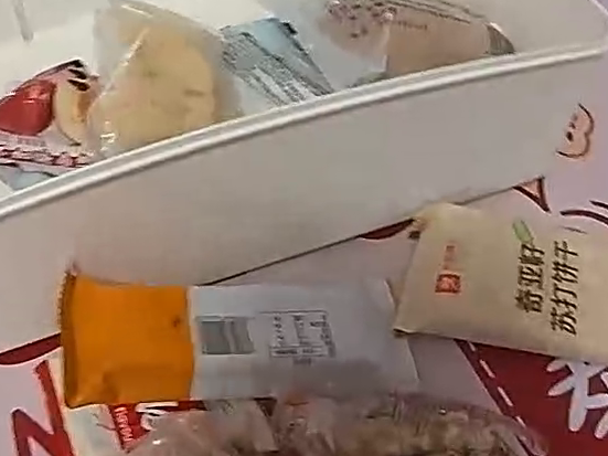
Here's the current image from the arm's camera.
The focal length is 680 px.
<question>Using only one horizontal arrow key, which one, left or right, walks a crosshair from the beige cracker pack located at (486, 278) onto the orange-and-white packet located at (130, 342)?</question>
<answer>left</answer>
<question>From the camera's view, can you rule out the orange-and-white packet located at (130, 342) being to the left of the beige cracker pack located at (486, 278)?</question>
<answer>no</answer>
